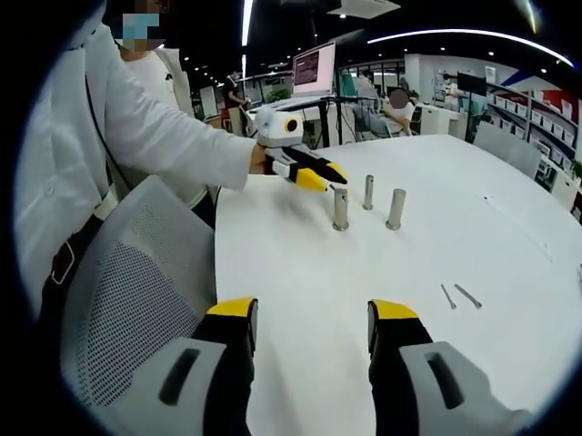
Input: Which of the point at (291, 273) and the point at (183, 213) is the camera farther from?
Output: point at (183, 213)
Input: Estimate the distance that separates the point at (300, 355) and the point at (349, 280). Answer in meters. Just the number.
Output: 0.109
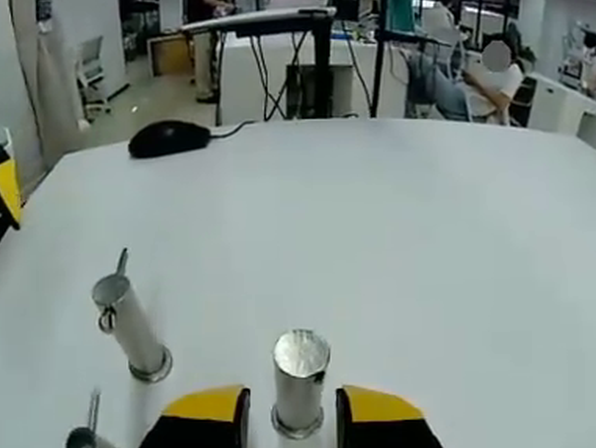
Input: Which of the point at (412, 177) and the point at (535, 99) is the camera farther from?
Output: point at (535, 99)
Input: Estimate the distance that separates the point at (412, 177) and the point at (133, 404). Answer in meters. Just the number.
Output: 0.339
